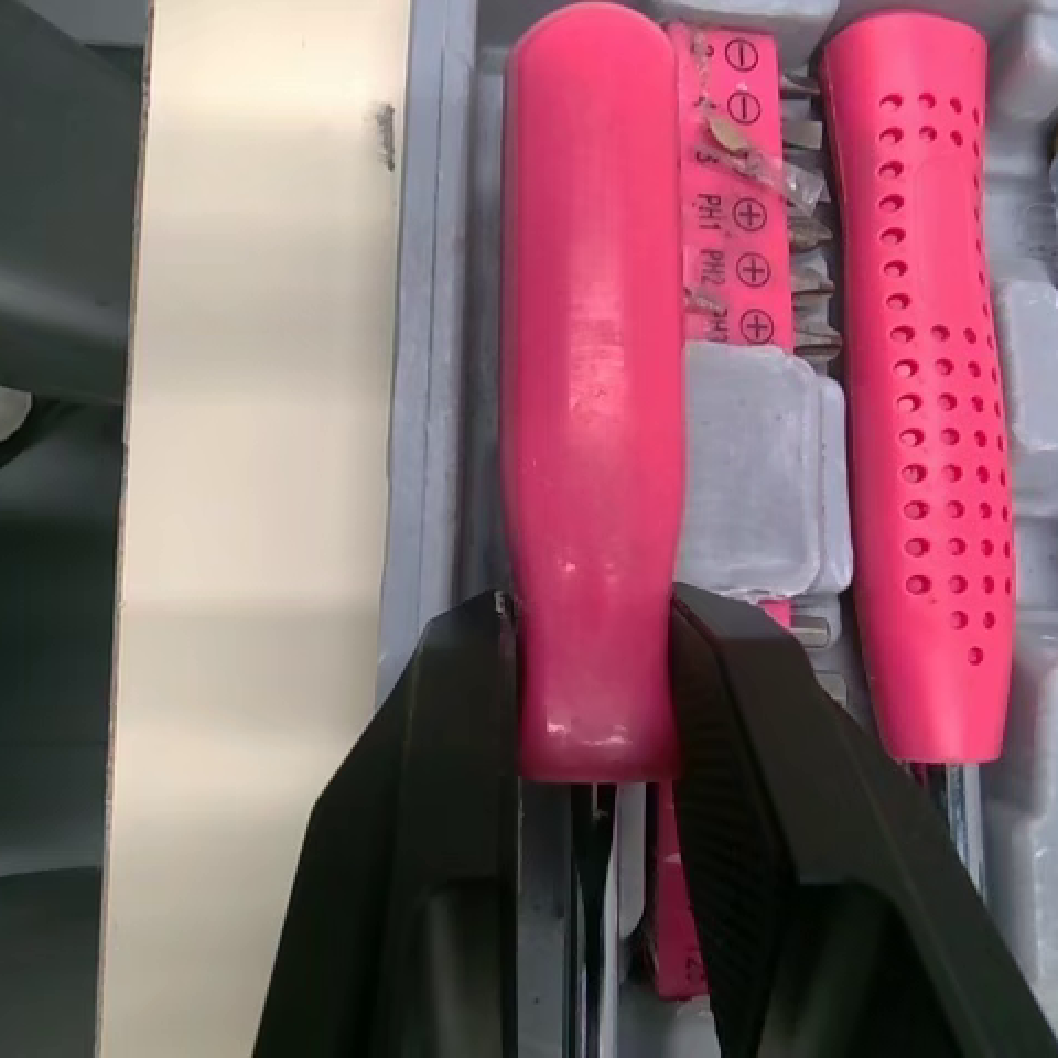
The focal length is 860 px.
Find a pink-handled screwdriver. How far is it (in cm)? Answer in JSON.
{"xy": [589, 397], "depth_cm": 8.9}
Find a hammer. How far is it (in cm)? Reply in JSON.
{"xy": [926, 397], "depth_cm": 10.8}
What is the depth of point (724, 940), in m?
0.073
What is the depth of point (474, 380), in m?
0.114
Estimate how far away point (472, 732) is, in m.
0.068
